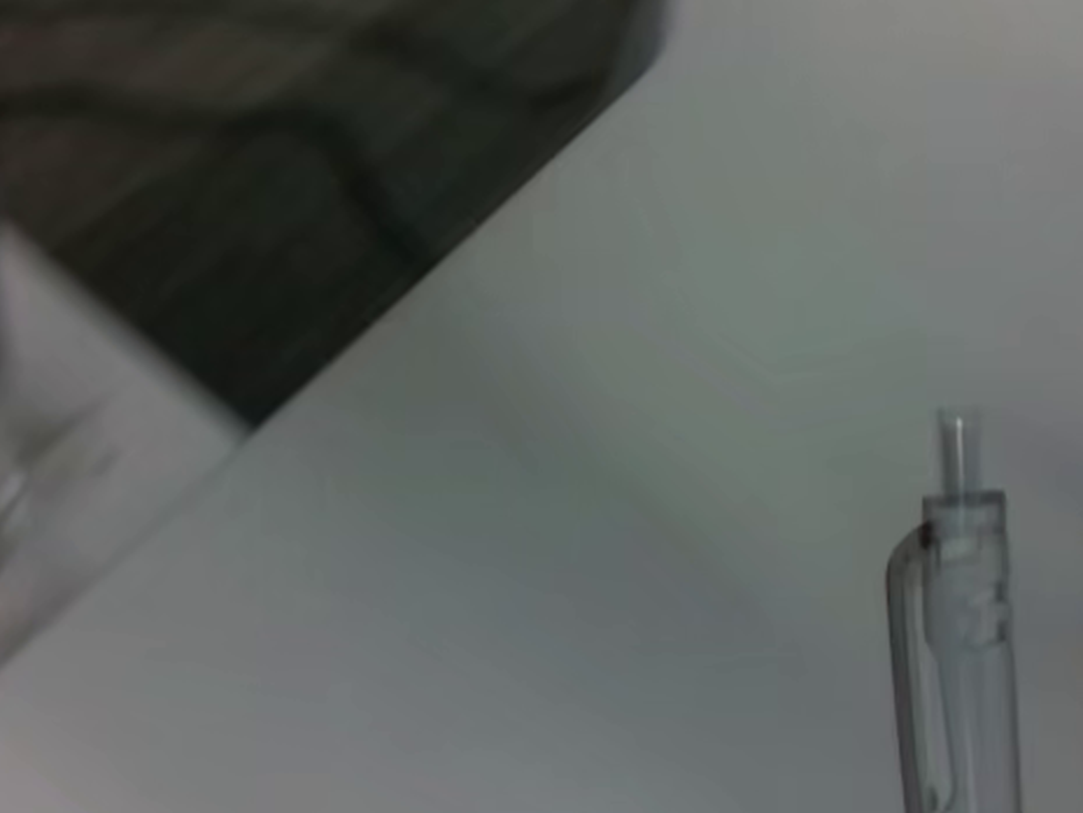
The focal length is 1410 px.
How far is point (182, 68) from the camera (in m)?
1.261
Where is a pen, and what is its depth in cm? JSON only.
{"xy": [951, 809], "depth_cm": 35.4}
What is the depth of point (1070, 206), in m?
0.474
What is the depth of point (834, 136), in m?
0.456
